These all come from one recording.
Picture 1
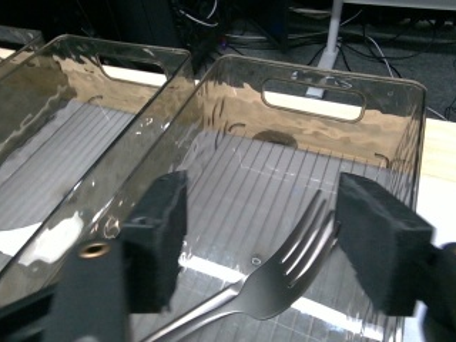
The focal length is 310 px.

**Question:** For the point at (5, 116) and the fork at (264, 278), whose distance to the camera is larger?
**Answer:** the point at (5, 116)

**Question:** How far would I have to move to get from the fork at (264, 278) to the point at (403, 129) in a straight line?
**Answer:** 15.3 centimetres

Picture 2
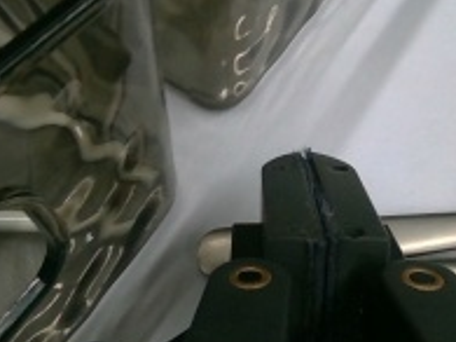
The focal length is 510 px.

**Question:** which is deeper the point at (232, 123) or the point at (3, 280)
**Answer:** the point at (232, 123)

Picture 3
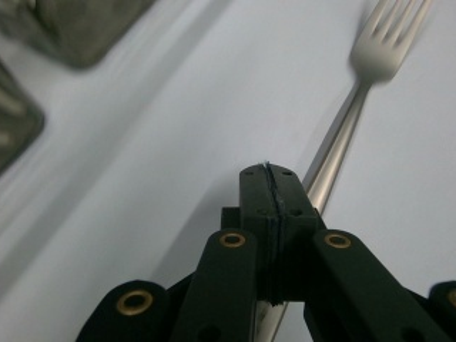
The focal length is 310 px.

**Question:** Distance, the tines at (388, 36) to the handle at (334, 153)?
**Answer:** 7.5 centimetres

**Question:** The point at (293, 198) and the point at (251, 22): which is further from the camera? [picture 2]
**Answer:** the point at (251, 22)

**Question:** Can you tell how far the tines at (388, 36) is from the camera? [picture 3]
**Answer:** 15.2 centimetres

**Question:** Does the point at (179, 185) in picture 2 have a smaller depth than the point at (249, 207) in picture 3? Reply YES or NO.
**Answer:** NO

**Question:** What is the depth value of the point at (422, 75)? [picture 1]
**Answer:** 134.8 centimetres

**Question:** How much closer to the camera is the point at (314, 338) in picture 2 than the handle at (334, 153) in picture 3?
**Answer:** 4.5 centimetres

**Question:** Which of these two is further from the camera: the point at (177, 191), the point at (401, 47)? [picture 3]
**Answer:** the point at (401, 47)

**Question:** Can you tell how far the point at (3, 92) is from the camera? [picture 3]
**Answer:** 10.3 centimetres

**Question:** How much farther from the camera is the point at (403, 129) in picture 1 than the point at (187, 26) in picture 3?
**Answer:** 8.4 centimetres

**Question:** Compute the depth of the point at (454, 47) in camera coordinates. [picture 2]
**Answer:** 15.4 centimetres

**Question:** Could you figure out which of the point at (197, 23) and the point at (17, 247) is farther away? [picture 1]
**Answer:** the point at (197, 23)

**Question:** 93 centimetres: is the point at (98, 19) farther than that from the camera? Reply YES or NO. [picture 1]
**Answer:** YES

